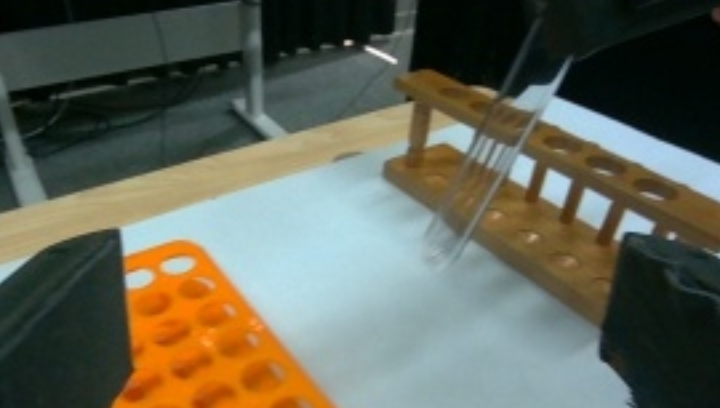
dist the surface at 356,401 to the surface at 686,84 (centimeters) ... 98.3
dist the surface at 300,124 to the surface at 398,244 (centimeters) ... 167.3
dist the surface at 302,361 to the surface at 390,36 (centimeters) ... 273.0
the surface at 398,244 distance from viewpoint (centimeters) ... 40.5
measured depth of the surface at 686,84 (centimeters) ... 104.3
